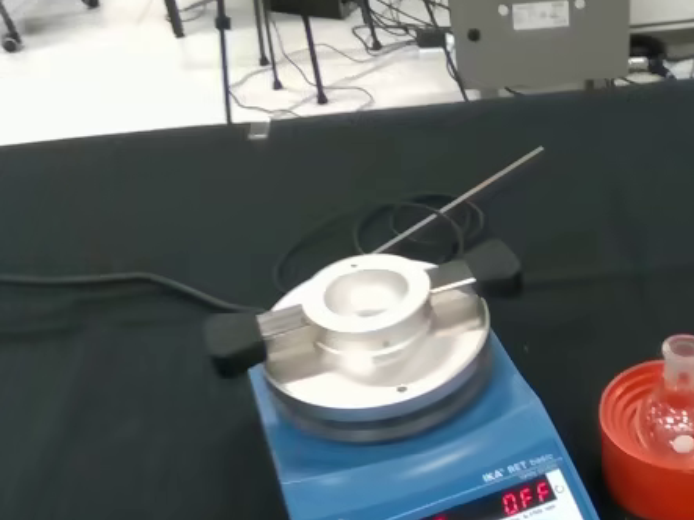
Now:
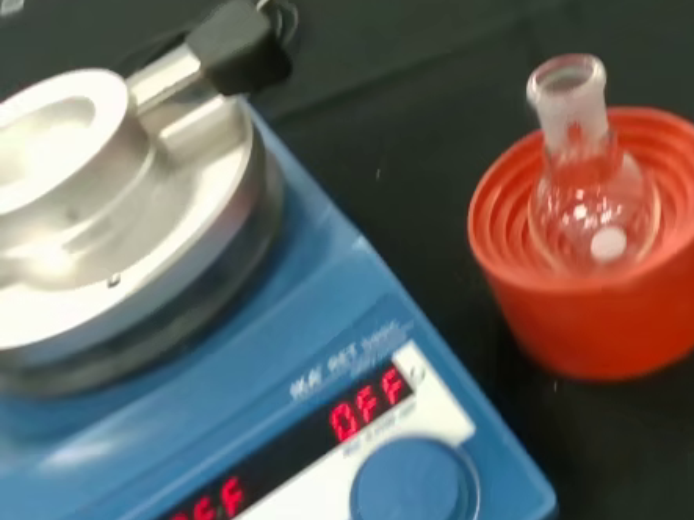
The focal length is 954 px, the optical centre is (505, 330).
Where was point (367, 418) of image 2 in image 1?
[525, 506]
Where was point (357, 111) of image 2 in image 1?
[518, 303]
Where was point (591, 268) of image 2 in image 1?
[666, 453]
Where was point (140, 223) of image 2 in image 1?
[418, 356]
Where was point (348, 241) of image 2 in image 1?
[528, 399]
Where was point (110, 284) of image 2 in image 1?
[399, 389]
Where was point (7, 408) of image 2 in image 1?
[306, 441]
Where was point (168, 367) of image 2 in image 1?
[411, 443]
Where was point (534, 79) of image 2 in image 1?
[668, 342]
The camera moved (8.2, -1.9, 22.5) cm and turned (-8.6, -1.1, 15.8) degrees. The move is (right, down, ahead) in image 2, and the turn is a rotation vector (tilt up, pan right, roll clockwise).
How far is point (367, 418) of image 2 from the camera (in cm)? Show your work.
In image 1: (525, 506)
Lens distortion: small
Corrected for the turn = (525, 506) rotated by (8.6, 1.1, -15.8) degrees = (570, 348)
Shift in x = 570 - 367 = 203 px
Pixels from centre = 570 - 505 = 65 px
Depth = (focal length * move right - pixels from centre * move ahead) / shift = (954 * 8.2 - 65 * 22.5) / 203 = (7822.8 - 1462.5) / 203 = 6360.3 / 203 = 31.3 cm
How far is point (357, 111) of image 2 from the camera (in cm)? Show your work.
In image 1: (518, 303)
Lens distortion: small
Corrected for the turn = (518, 303) rotated by (8.6, 1.1, -15.8) degrees = (509, 155)
Shift in x = 509 - 357 = 152 px
Pixels from centre = 509 - 505 = 4 px
Depth = (focal length * move right - pixels from centre * move ahead) / shift = (954 * 8.2 - 4 * 22.5) / 152 = (7822.8 - 90) / 152 = 7732.8 / 152 = 50.9 cm
